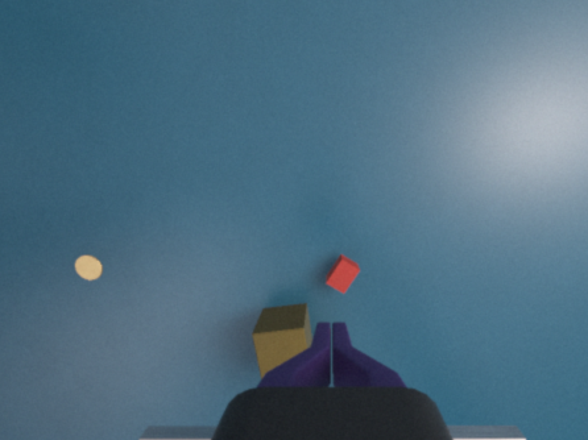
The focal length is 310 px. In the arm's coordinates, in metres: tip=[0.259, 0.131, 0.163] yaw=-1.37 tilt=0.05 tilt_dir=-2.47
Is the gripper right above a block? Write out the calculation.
Block: pixel (342, 273)
Spot straight below the gripper: (327, 264)
Offset right in the picture ≈ 0.013 m
Offset up in the picture ≈ -0.004 m
Picture right, in the arm's axes = (cos(yaw), sin(yaw)) = (cos(-1.37), sin(-1.37)) = (0.199, -0.980)
Picture up, in the arm's axes = (-sin(yaw), cos(yaw)) = (0.980, 0.199)
Move = offset right * picture right + offset up * picture up = 0.013 * (0.199, -0.980) + (-0.004) * (0.980, 0.199) = (-0.001, -0.014) m
New position = tip + move = (0.259, 0.131) + (-0.001, -0.014) = (0.258, 0.117) m
Length of the move = sqrt((-0.001)^2 + (-0.014)^2) = 0.014 m
Lined up (within 0.02 m)? 0.014 < 0.02, so yes
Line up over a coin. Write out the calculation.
Coin: pixel (88, 266)
Spot straight below the gripper: (327, 264)
Offset right in the picture ≈ -0.217 m
Offset up in the picture ≈ 0.000 m
Picture right, in the arm's axes = (cos(yaw), sin(yaw)) = (cos(-1.37), sin(-1.37)) = (0.199, -0.980)
Picture up, in the arm's axes = (-sin(yaw), cos(yaw)) = (0.980, 0.199)
Move = offset right * picture right + offset up * picture up = -0.217 * (0.199, -0.980) + 0.000 * (0.980, 0.199) = (-0.043, 0.213) m
New position = tip + move = (0.259, 0.131) + (-0.043, 0.213) = (0.216, 0.344) m
Length of the move = sqrt((-0.043)^2 + 0.213^2) = 0.217 m
Lined up before the move (within 0.02 m)? 0.217 >= 0.02, so no
